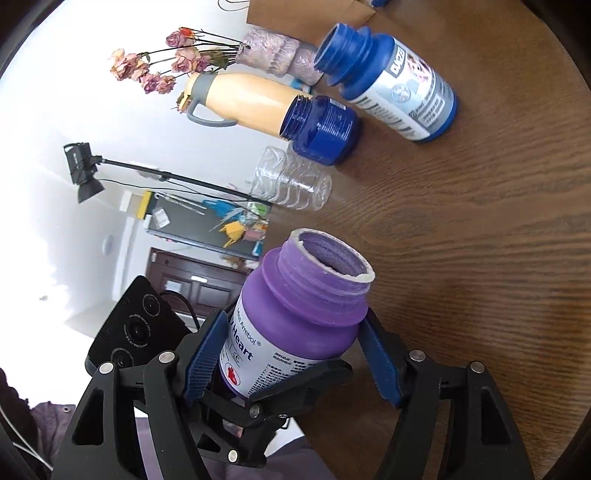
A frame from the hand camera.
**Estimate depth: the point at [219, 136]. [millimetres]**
1118 mm

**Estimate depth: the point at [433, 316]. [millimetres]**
111 mm

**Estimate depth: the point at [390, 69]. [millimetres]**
91 mm

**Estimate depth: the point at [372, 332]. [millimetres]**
92 mm

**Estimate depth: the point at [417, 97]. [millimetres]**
102 mm

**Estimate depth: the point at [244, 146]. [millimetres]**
1193 mm

